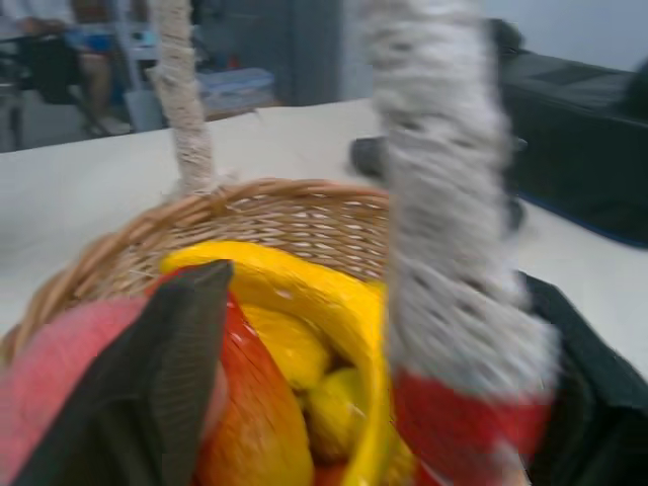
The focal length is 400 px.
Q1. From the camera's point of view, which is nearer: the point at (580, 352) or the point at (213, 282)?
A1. The point at (580, 352).

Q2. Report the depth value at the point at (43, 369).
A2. Roughly 0.099 m.

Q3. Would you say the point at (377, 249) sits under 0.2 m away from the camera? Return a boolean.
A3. False

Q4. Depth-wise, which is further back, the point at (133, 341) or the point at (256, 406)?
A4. The point at (256, 406).

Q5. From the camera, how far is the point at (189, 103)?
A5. Roughly 0.188 m.

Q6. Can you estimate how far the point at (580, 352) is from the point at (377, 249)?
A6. Roughly 0.194 m.

